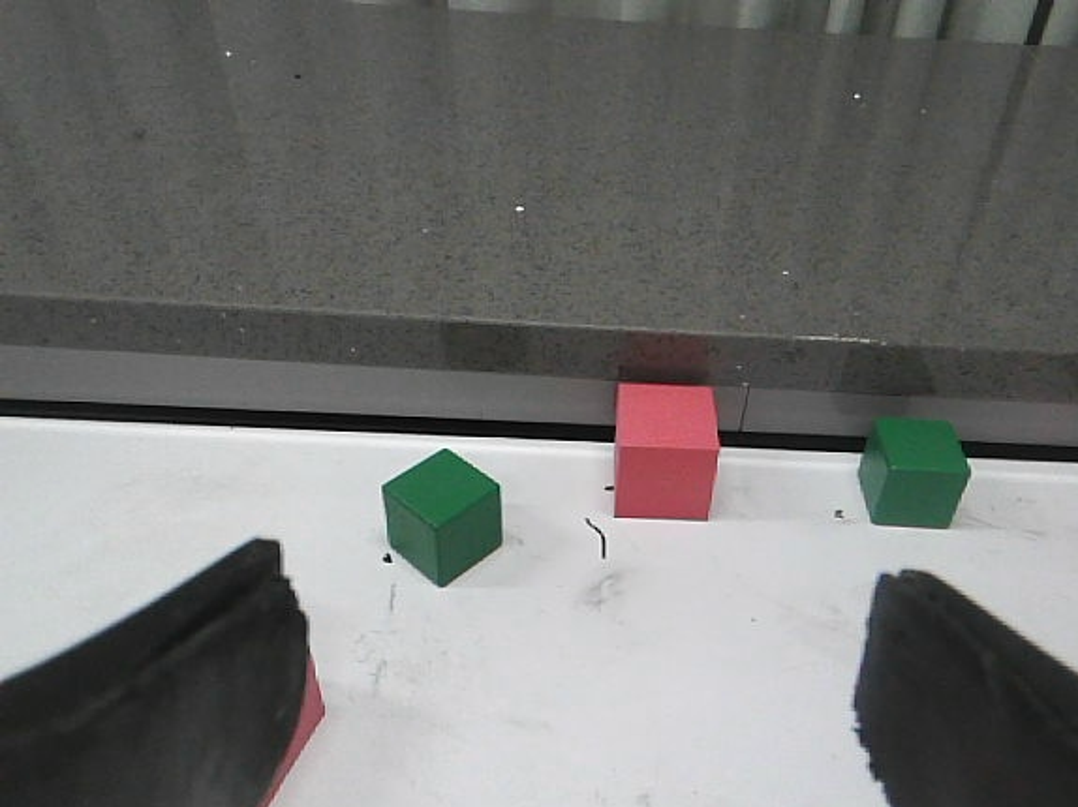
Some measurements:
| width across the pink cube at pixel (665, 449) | 6 centimetres |
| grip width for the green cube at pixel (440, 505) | 7 centimetres |
